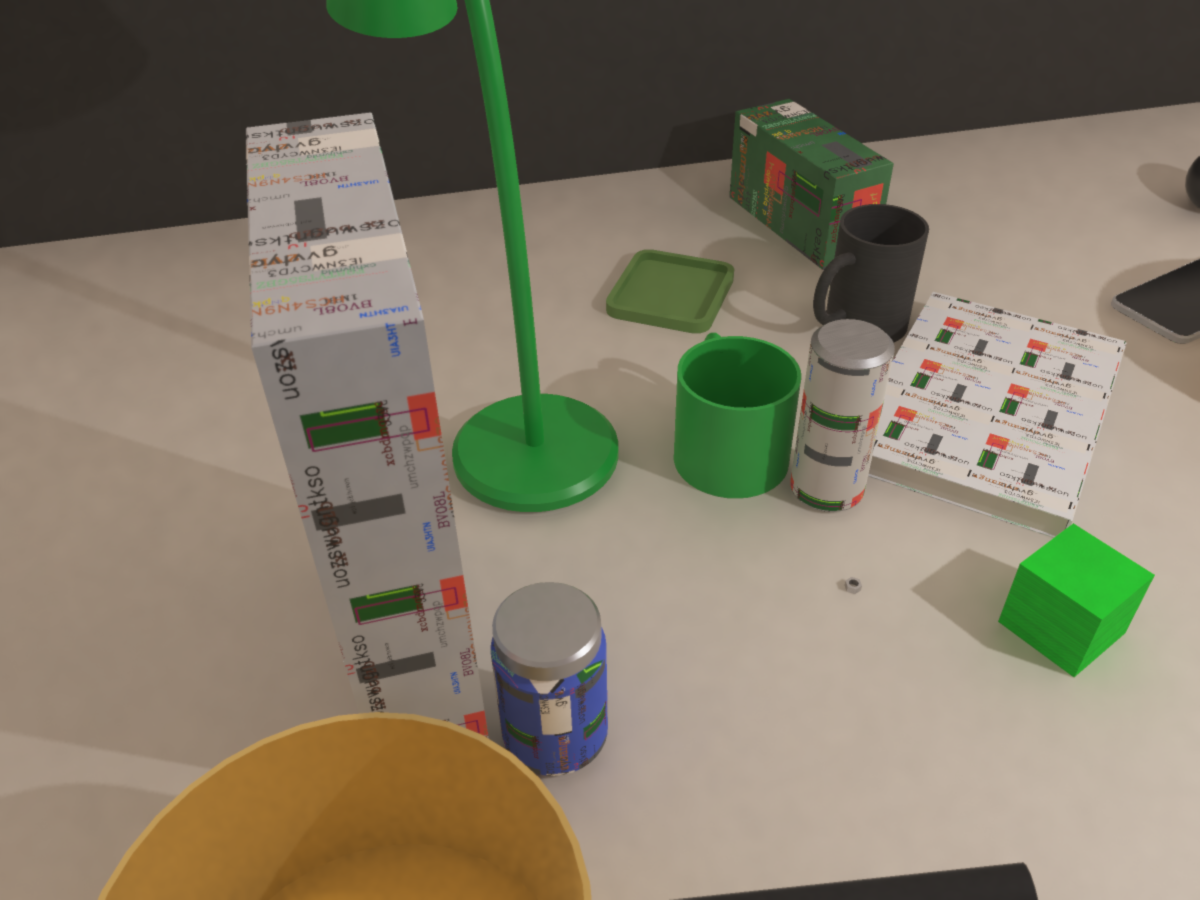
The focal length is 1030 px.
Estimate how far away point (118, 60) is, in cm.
94.4
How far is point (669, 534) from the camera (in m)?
0.717
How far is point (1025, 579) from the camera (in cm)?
62.0
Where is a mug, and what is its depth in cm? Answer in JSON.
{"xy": [873, 268], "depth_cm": 83.2}
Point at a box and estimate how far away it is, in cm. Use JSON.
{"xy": [359, 414], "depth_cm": 39.6}
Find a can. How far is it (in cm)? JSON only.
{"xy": [840, 413], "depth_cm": 66.7}
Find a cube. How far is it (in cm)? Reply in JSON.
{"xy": [1074, 598], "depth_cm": 59.7}
